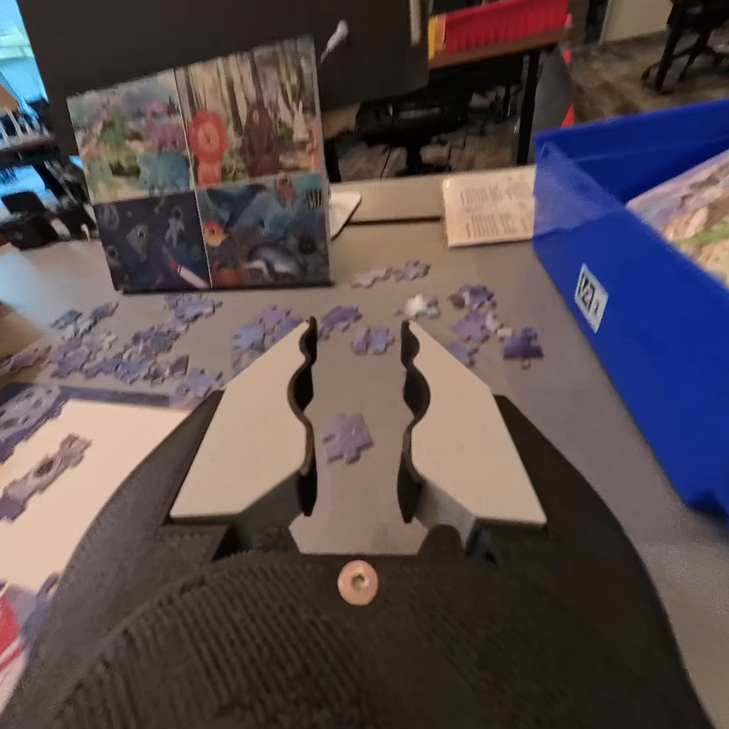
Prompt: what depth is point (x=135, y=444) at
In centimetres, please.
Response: 25 cm

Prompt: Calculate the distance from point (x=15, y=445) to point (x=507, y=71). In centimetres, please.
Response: 181 cm

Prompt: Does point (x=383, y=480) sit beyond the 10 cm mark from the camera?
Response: yes

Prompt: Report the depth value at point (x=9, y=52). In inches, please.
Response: 173 in

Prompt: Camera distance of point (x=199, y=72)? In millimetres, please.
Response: 321 mm

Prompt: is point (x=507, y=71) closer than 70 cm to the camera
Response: no

